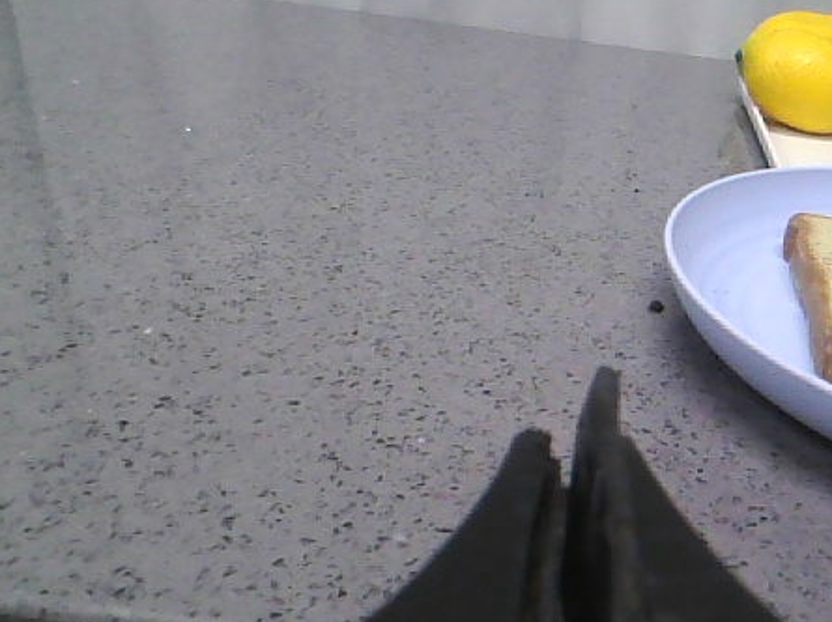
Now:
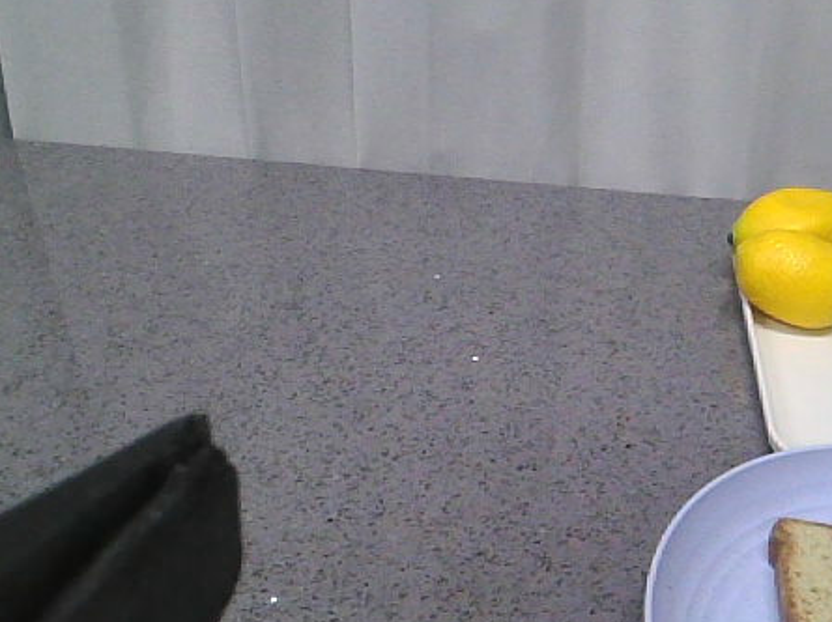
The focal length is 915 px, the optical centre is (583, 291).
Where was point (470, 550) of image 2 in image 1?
[477, 237]
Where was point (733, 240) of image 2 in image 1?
[742, 52]
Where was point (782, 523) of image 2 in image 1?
[800, 216]
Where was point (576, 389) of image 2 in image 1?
[583, 154]
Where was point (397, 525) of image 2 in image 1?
[402, 217]
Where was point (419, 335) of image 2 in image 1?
[421, 111]
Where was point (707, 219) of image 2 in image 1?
[711, 68]
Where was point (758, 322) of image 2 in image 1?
[764, 127]
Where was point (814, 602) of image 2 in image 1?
out of view
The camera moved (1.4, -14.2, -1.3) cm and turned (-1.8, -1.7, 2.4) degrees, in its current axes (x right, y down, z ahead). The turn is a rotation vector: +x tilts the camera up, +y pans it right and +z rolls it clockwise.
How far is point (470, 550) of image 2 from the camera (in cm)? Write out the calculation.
Match in image 1: (477, 237)
Lens distortion: small
Corrected for the turn = (477, 237) rotated by (1.8, 1.7, -2.4) degrees = (501, 212)
Shift in y = 212 - 550 = -338 px
Pixels from centre = 212 - 291 = -79 px
Depth = (focal length × move down - pixels from centre × move ahead) / shift = (915 × (-14.2) - (-79) × (-1.3)) / (-338) = (-12993 - 102.7) / (-338) = -13095.7 / (-338) = 38.7 cm
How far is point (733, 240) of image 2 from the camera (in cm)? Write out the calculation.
Match in image 1: (742, 52)
Lens distortion: small
Corrected for the turn = (742, 52) rotated by (1.8, 1.7, -2.4) degrees = (761, 12)
Shift in y = 12 - 240 = -228 px
Pixels from centre = 12 - 291 = -279 px
Depth = (focal length × move down - pixels from centre × move ahead) / shift = (915 × (-14.2) - (-279) × (-1.3)) / (-228) = (-12993 - 362.7) / (-228) = -13355.7 / (-228) = 58.6 cm
